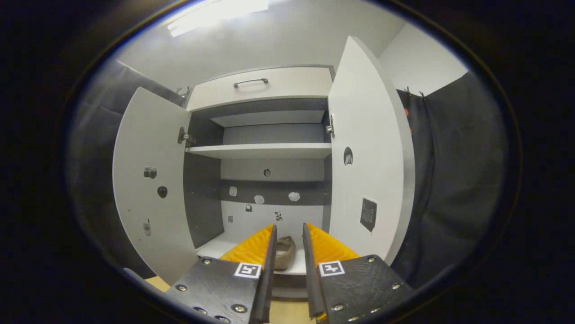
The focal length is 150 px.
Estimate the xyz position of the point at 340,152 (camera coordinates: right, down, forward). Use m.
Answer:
(0.105, -0.029, 0.276)

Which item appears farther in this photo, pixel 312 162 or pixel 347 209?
pixel 312 162

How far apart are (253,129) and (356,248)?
2.126 ft

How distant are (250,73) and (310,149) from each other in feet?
1.101

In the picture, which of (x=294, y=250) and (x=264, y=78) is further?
(x=294, y=250)

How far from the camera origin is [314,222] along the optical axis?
0.632m

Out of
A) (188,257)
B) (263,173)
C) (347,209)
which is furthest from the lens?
(263,173)

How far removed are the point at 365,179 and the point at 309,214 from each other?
0.532 m

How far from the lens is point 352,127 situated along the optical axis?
0.202 m

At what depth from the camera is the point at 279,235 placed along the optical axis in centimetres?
63.7

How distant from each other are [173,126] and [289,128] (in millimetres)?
482

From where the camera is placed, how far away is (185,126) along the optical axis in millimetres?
353

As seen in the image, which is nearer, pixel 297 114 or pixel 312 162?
pixel 297 114

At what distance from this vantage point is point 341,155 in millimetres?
272

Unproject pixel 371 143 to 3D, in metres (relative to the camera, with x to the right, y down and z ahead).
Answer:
(0.096, -0.029, 0.146)

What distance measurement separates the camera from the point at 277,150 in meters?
0.387

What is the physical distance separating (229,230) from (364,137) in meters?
0.774

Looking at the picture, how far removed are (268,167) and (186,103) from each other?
0.472 metres

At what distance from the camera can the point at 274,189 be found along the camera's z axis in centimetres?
65.4

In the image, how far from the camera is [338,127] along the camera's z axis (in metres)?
0.284

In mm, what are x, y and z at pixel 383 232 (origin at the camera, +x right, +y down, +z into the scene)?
(92, 73, 103)

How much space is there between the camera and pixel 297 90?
34.3 centimetres

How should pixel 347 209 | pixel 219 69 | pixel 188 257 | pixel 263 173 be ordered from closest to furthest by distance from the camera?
1. pixel 347 209
2. pixel 188 257
3. pixel 263 173
4. pixel 219 69
